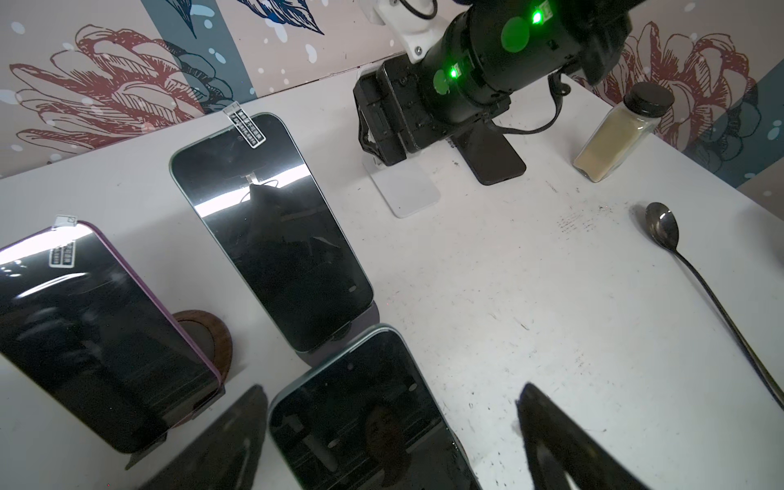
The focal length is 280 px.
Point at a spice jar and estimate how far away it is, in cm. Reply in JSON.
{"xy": [619, 131], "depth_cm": 32.0}
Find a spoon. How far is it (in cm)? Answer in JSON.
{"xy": [678, 250], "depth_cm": 32.4}
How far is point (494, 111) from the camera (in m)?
0.205
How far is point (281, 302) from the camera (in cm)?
19.0
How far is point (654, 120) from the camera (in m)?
0.298
